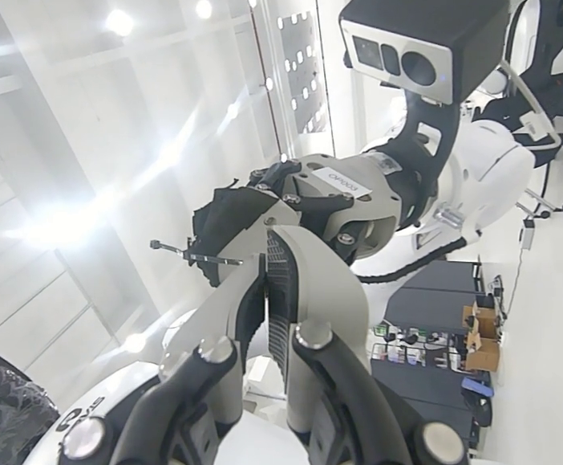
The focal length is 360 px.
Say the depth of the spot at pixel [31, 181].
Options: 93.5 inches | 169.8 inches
169.8 inches
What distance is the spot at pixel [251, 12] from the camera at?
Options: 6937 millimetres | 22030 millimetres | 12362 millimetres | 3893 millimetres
6937 millimetres
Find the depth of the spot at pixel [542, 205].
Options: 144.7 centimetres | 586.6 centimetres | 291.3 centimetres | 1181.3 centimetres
291.3 centimetres
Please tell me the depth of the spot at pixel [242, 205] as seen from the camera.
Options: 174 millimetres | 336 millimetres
174 millimetres
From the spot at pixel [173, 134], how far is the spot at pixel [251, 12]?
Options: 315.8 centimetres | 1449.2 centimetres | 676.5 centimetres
315.8 centimetres
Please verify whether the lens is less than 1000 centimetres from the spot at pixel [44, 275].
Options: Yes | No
Yes
